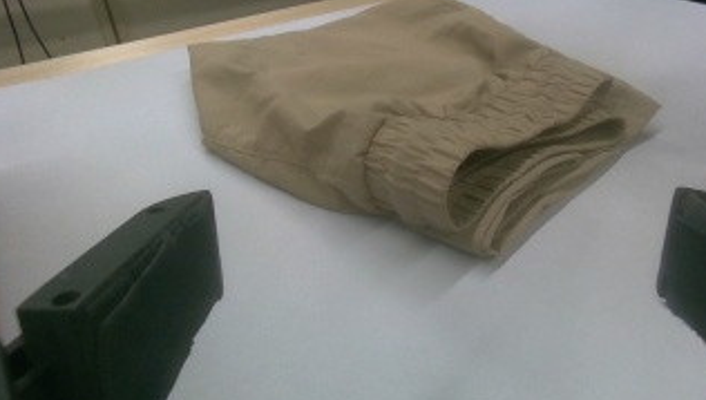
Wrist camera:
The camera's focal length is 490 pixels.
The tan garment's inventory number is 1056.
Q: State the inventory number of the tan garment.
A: 1056
Q: Range to the spot at x=83, y=153 in metres? Tell me briefly.
A: 0.295 metres, roughly.
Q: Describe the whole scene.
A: A folded tan garment with a gathered waistband lies on a white surface. Dark gripper fingers show at the left and right edges of the view. A strip of light wood and some dark cables are visible in the background at the upper left.
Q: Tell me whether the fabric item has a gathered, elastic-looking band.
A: Yes, it has a gathered, elastic-looking band.
Q: What's the camera's distance to the shorts @ x=409, y=121 in metres? Tell me briefly.
A: 0.225 metres from the camera.
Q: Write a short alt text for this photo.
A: Folded tan garment on white surface
